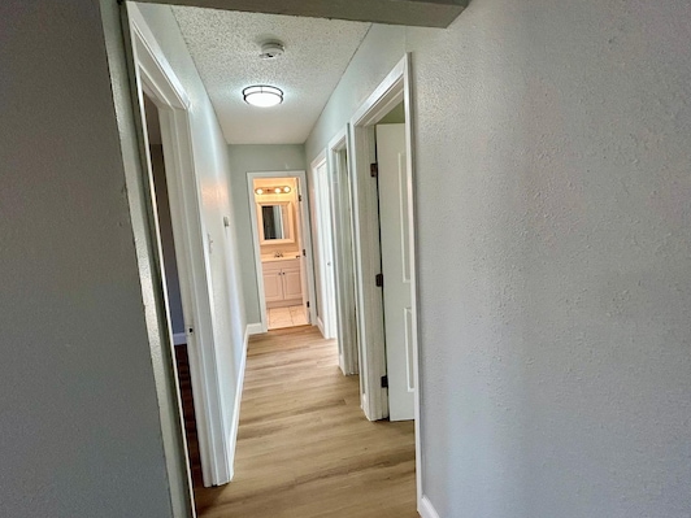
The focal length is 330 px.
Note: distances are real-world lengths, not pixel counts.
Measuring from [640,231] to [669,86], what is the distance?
0.74 feet

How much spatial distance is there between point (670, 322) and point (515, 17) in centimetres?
72

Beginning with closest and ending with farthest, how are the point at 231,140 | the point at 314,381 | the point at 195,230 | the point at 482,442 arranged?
the point at 482,442
the point at 195,230
the point at 314,381
the point at 231,140

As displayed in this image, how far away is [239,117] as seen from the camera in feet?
9.48

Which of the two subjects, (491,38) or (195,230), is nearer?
(491,38)

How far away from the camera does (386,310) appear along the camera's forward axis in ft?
7.17

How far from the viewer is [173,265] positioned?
149 inches

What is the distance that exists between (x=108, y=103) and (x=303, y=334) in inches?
142

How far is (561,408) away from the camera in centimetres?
77

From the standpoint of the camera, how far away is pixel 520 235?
2.70 ft

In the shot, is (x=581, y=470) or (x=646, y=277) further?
(x=581, y=470)

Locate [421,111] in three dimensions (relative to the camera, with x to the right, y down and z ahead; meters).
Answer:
(0.28, -0.54, 1.22)

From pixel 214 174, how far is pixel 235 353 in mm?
1415

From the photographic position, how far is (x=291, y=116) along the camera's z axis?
2.94 metres

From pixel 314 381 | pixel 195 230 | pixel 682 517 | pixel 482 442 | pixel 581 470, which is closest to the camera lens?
pixel 682 517

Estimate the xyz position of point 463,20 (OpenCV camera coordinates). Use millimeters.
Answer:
(334, -679, 949)

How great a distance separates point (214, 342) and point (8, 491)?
101 cm

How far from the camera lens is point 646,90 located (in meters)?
0.53

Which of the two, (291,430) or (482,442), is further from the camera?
(291,430)

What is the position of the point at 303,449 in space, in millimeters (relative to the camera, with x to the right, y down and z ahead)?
(-261, 1179, 2059)

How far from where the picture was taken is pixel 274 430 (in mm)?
2260

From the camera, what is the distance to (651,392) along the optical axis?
0.58 meters

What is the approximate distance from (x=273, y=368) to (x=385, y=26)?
9.25ft
